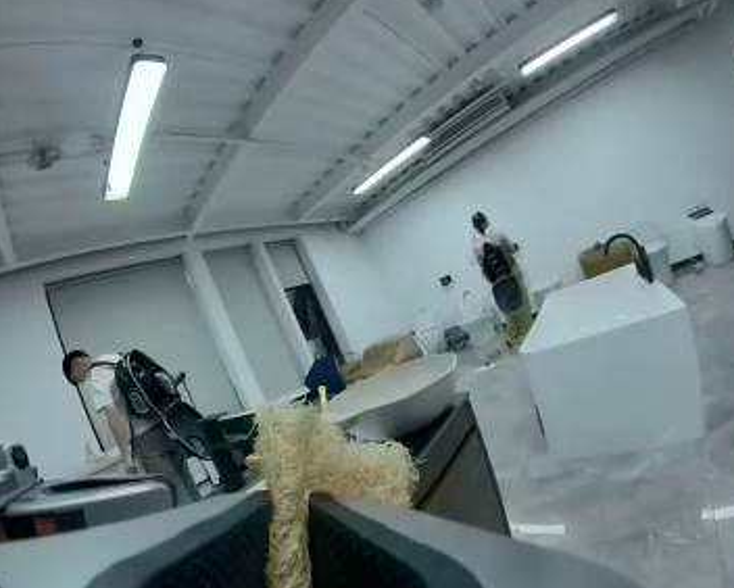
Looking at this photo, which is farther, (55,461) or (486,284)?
(486,284)

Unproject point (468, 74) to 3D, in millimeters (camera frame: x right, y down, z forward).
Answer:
(1096, -2233, 2992)

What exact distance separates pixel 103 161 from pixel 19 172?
644 millimetres

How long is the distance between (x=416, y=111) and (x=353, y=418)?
365.8 cm

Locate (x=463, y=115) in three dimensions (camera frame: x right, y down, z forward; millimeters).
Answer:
(1278, -2251, 3871)

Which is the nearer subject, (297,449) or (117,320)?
(297,449)

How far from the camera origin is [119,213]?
2.503 metres

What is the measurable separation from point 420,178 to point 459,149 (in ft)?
2.397

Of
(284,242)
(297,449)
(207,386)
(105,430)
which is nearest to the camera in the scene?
(297,449)

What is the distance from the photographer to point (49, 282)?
2.111 metres

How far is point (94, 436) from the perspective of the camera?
6.404 feet

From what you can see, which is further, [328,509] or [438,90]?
[438,90]

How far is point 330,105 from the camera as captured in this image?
2.873 metres

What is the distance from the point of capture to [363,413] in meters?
0.571

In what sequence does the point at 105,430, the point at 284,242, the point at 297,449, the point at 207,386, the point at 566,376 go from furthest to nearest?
the point at 284,242
the point at 207,386
the point at 105,430
the point at 566,376
the point at 297,449

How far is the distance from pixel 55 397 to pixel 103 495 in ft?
10.307

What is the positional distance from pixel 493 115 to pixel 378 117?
1579 mm

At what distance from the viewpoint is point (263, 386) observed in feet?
11.609

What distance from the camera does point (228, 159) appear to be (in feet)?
8.579

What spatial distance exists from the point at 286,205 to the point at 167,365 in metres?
2.770

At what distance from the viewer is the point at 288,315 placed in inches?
161.48

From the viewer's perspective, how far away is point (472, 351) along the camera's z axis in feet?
14.307

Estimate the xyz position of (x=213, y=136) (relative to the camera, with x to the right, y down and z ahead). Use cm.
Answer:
(-111.7, -125.9, 216.1)
